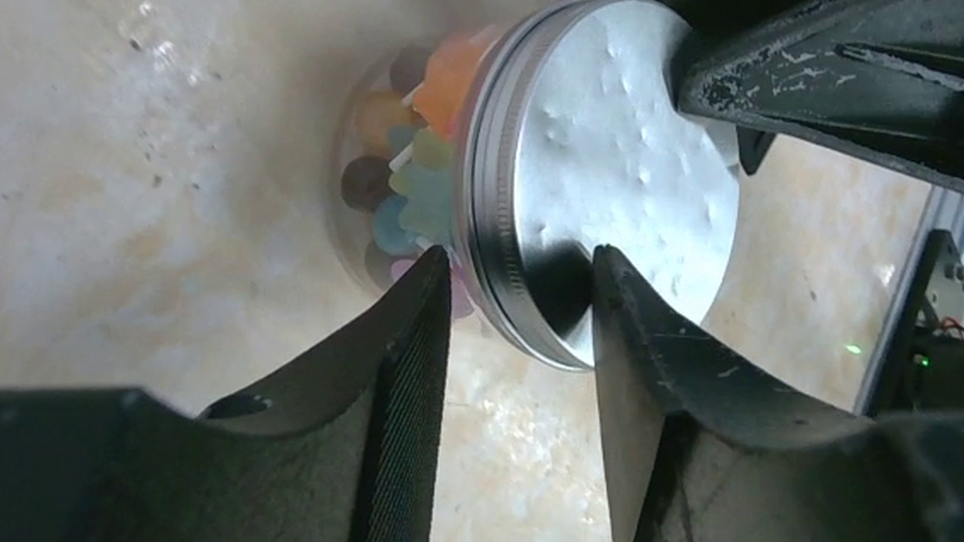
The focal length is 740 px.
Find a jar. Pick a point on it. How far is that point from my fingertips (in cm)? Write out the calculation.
Where the fingertips would meet: pixel (521, 266), depth ≈ 14.9 cm
Jar: pixel (522, 154), depth ≈ 13.7 cm
Ahead = object depth − fingertip depth = 13.7 − 14.9 = -1.2 cm
Right of the fingertips ≈ 0.0 cm
Down from the fingertips ≈ -2.2 cm
Distance = √(ahead² + right² + down²) = √((-1.2)² + 0.0² + (-2.2)²) = 2.5 cm
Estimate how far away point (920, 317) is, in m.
0.446
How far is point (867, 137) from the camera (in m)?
0.172
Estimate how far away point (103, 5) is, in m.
0.149
